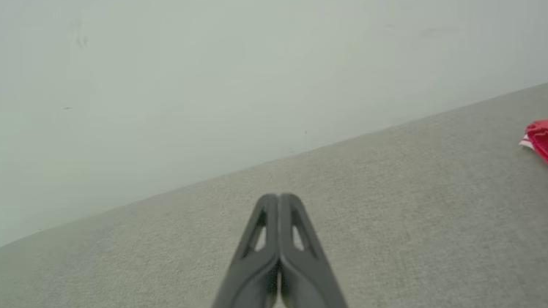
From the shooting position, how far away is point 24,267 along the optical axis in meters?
0.479

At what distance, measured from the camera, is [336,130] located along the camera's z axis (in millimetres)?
659

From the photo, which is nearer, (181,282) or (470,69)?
(181,282)

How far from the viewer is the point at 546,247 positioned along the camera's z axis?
21.8cm

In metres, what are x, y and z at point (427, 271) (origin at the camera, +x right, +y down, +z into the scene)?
(0.102, 0.078, 0.232)

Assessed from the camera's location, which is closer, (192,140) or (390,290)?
(390,290)

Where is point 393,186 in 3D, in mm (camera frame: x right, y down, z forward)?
(110, 30, 329)

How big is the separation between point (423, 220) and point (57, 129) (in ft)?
2.382

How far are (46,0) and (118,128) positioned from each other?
24.4cm

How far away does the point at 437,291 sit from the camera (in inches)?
8.54

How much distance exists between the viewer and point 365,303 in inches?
8.92

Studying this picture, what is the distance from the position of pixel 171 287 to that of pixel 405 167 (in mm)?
249

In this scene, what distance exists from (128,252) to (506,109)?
45.5 cm

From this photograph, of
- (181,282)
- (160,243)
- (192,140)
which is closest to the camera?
(181,282)

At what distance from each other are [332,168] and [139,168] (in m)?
0.481

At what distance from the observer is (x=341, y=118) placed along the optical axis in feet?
2.130

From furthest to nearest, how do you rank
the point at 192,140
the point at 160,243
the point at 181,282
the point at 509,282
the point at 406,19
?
1. the point at 192,140
2. the point at 406,19
3. the point at 160,243
4. the point at 181,282
5. the point at 509,282

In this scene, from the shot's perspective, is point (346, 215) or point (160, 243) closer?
point (346, 215)

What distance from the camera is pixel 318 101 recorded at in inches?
25.28

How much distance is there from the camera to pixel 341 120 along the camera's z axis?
0.650 metres

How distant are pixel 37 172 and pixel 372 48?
2.415 ft

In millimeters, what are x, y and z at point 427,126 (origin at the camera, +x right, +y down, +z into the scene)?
(183, -33, 429)

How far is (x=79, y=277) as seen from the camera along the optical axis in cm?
38.8
